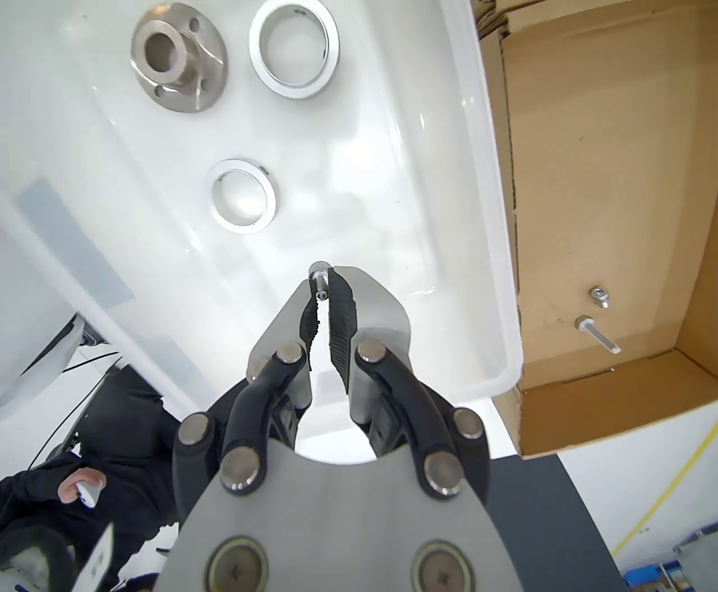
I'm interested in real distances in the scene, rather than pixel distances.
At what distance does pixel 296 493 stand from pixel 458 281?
199mm

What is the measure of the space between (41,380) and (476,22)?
48.6 centimetres

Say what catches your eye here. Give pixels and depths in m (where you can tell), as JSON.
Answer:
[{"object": "clear plastic tray", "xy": [482, 185]}, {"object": "bolt", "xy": [597, 336], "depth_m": 0.217}, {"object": "small silver screw", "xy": [318, 279], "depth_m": 0.130}, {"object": "metal flange", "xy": [179, 57], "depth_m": 0.135}, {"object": "smaller fastener", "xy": [601, 297], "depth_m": 0.210}]

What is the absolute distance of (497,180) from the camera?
9.1cm

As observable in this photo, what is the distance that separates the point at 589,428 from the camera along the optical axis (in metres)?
0.23

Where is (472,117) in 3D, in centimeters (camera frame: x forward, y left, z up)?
(8.3, -4.3, 5.5)

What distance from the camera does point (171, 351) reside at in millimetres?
277

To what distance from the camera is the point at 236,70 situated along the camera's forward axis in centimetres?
15.4

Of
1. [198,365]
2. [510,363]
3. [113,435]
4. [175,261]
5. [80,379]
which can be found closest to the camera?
[510,363]

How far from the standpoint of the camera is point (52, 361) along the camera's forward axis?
0.30 meters

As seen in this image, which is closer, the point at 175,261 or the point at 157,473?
the point at 175,261

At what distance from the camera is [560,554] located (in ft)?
1.95

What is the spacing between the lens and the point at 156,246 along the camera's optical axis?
0.22 metres

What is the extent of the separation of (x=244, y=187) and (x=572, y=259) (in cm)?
26.1

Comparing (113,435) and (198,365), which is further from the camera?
(113,435)

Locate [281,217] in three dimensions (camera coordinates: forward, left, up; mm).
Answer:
(199, 44, 51)

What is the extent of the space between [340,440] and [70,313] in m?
0.35

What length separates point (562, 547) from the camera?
0.60m
